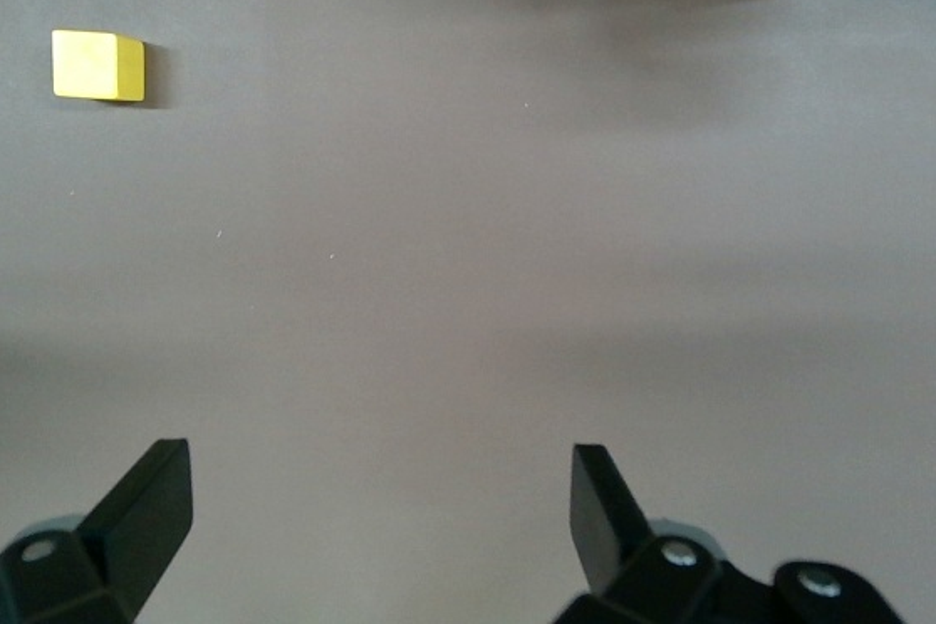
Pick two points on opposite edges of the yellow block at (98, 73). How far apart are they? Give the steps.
Real size: about 4.8 cm
Edges: (98, 32), (98, 98)
Apparent size = 98 - 32 = 66 px
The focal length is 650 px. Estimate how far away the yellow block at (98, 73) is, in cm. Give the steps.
Distance from the camera = focal length * real size / apparent size = 650 * 4.8 / 66 = 47.3 cm
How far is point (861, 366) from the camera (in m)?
0.56
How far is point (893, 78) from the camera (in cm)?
52.5
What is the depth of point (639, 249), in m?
0.55
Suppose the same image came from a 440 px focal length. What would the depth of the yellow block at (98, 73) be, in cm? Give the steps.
Distance from the camera = focal length * real size / apparent size = 440 * 4.8 / 66 = 32.0 cm
